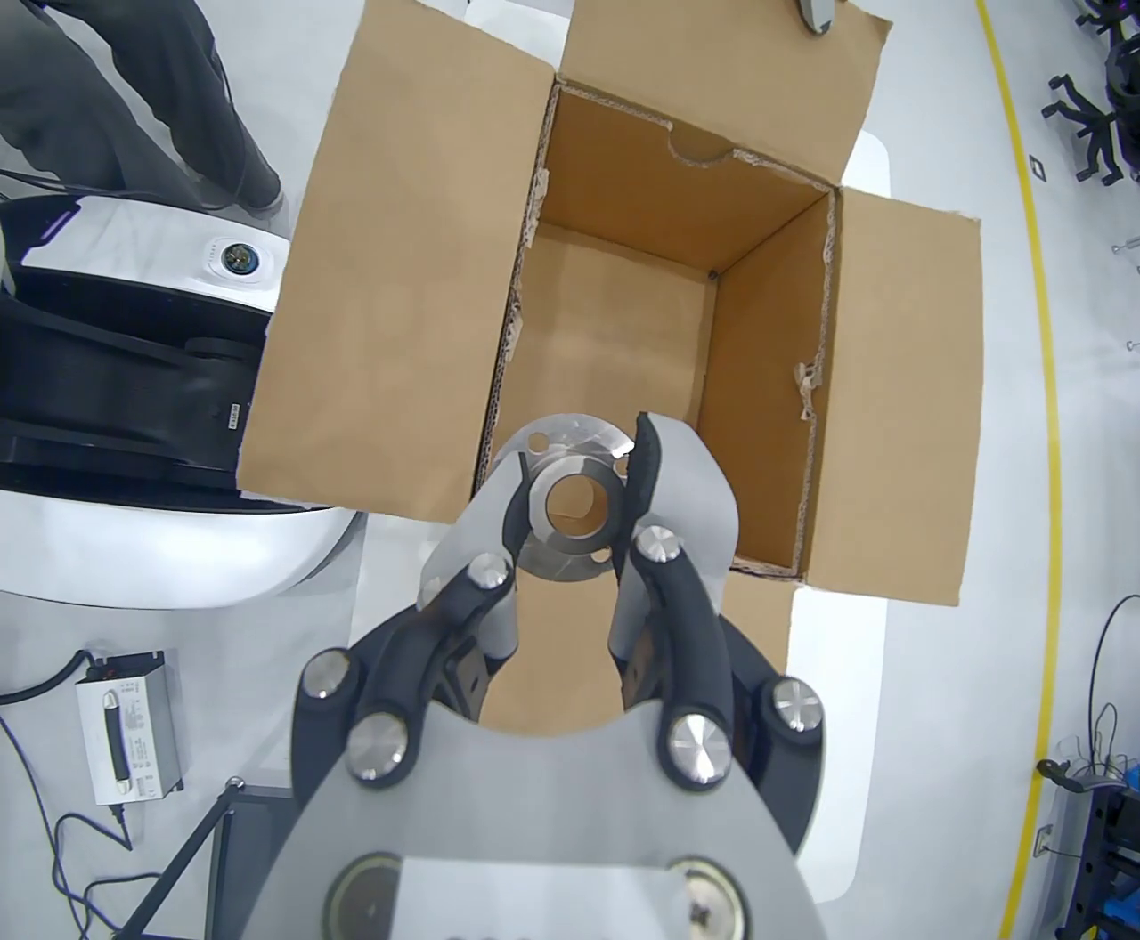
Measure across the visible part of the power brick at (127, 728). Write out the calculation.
True span ≈ 27.0 cm
Opposite edges: (117, 657), (138, 801)
Span in the image = √((138 − 117)² + (801 − 657)²) = 146 px
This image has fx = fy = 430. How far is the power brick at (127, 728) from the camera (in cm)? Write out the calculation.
Depth = focal length × true span / span in the image = 430 × 27.0 / 146 = 79.5 cm
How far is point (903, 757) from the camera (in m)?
1.232
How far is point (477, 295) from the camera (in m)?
0.256
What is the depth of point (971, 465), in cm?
29.7
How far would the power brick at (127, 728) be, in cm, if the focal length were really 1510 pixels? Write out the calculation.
Depth = focal length × true span / span in the image = 1510 × 27.0 / 146 = 279.2 cm
